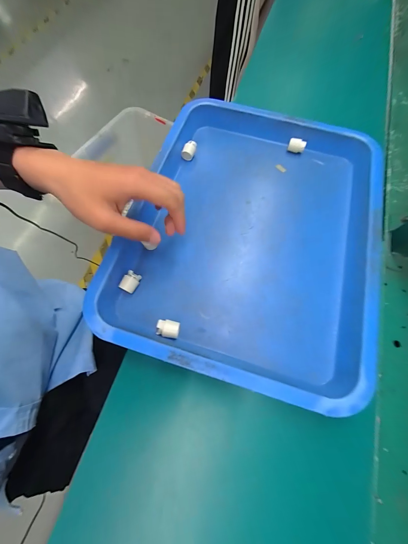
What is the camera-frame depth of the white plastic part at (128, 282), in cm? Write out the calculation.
Opposite edges: (133, 270), (121, 290)
Actual size parallel to the image plane ≈ 3.0 cm
Size in pixels = √((133 - 121)² + (290 - 270)²) = 23 px
Focal length ≈ 230 px
Depth = focal length × actual size / size in pixels = 230 × 3.0 / 23 = 30.0 cm
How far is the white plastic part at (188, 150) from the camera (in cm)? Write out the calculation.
Opposite edges: (193, 140), (185, 160)
Actual size parallel to the image plane ≈ 3.7 cm
Size in pixels = √((193 - 185)² + (160 - 140)²) = 22 px
Depth = focal length × actual size / size in pixels = 230 × 3.7 / 22 = 38.7 cm
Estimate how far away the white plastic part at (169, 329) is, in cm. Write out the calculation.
Opposite edges: (155, 328), (179, 328)
Actual size parallel to the image plane ≈ 3.0 cm
Size in pixels = 179 - 155 = 24 px
Depth = focal length × actual size / size in pixels = 230 × 3.0 / 24 = 28.8 cm
